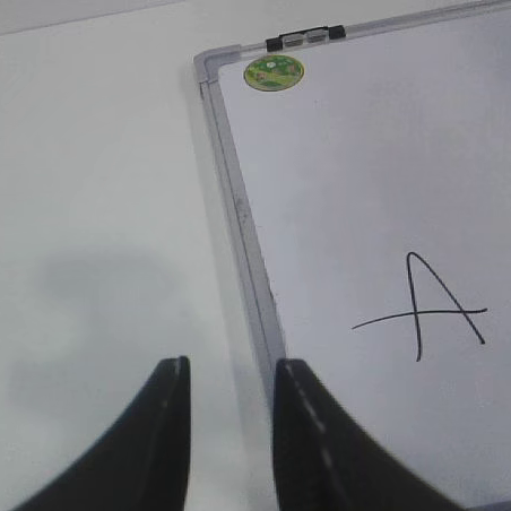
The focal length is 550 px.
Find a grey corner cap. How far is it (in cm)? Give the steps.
Location: (207, 62)
Edge pixels: (196, 68), (235, 61)
Apparent size = sqrt((235 - 196)**2 + (68 - 61)**2) = 40 px
Physical size ~ 4.2 cm
Distance from the camera = focal length * physical size / apparent size = 550 * 4.2 / 40 = 57.8 cm
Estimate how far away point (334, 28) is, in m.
0.591
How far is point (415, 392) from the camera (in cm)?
34.4
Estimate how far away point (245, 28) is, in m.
0.621
